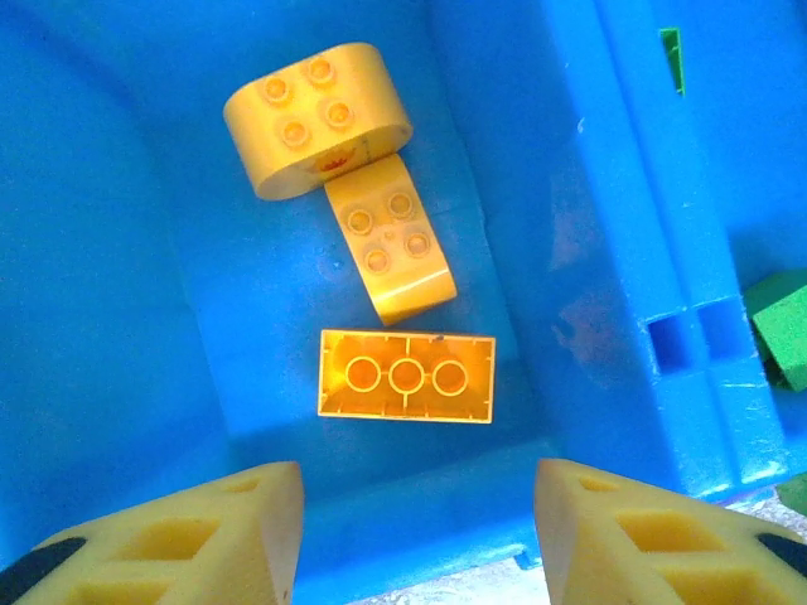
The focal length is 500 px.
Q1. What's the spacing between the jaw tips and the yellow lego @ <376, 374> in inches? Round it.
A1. 4

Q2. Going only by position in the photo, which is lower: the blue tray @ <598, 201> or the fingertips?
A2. the fingertips

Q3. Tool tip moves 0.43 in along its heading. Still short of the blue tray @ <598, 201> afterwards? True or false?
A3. true

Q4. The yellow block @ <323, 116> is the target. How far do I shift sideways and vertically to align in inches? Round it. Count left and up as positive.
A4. 1, 2

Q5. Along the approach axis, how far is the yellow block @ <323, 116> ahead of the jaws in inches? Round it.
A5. 4

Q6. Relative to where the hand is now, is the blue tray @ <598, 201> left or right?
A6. right

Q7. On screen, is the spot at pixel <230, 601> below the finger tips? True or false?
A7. true

